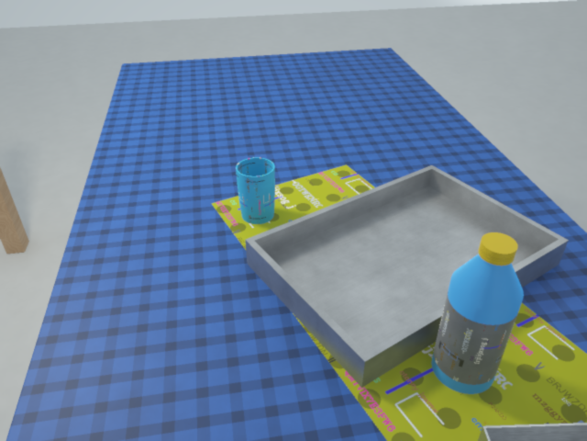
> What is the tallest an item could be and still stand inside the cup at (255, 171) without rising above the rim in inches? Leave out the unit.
3.1
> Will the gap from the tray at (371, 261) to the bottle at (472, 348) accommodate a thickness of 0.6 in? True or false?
false
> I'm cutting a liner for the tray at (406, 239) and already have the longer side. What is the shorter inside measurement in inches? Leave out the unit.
8.5
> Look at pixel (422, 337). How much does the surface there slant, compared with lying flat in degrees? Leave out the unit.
90
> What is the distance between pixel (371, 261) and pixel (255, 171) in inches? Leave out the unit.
8.7
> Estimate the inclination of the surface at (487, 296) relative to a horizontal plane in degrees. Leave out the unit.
60
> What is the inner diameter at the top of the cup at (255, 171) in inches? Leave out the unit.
2.0
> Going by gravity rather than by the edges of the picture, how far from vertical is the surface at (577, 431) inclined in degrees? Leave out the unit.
0
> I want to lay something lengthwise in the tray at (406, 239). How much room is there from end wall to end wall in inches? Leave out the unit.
12.7
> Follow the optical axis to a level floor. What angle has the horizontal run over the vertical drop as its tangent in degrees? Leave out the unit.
54
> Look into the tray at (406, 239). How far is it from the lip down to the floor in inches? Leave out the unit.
1.3
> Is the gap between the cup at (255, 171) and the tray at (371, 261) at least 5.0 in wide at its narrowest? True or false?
false
